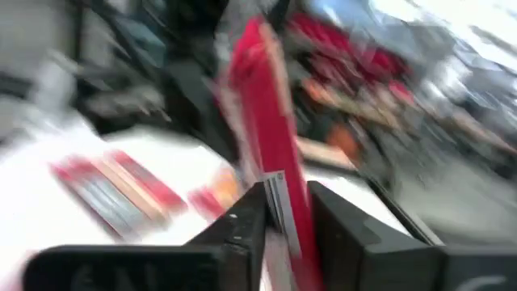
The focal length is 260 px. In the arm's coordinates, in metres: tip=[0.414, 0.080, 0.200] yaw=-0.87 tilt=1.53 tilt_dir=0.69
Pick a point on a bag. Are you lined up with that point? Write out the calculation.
Bag: pixel (266, 138)
Where the gripper would land if lowered straight down: below the picture
Offset right in the picture ≈ -0.016 m
Offset up in the picture ≈ -0.014 m (measured parallel to the ground, though from here the point appears above the landing spot)
Picture right, in the arm's axes = (cos(yaw), sin(yaw)) = (cos(-0.87), sin(-0.87)) = (0.645, -0.764)
Picture up, in the arm's axes = (-sin(yaw), cos(yaw)) = (0.764, 0.645)
Move = offset right · picture right + offset up · picture up = -0.016 · (0.645, -0.764) + (-0.014) · (0.764, 0.645) = (-0.021, 0.003) m
Goal = tip + move = (0.414, 0.080) + (-0.021, 0.003) = (0.393, 0.083) m
Length of the move = √((-0.021)² + 0.003²) = 0.021 m
Lined up (within 0.02 m)? 0.021 ≥ 0.02, so no
